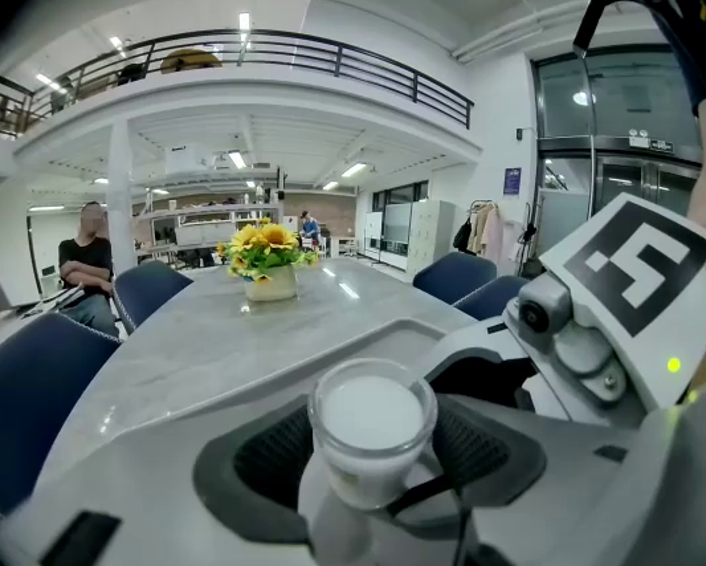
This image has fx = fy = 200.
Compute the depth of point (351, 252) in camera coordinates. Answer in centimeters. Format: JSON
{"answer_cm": 615}
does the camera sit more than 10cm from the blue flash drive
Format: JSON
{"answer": null}
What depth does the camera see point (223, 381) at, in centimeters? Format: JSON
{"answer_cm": 20}
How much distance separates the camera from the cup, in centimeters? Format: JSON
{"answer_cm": 7}
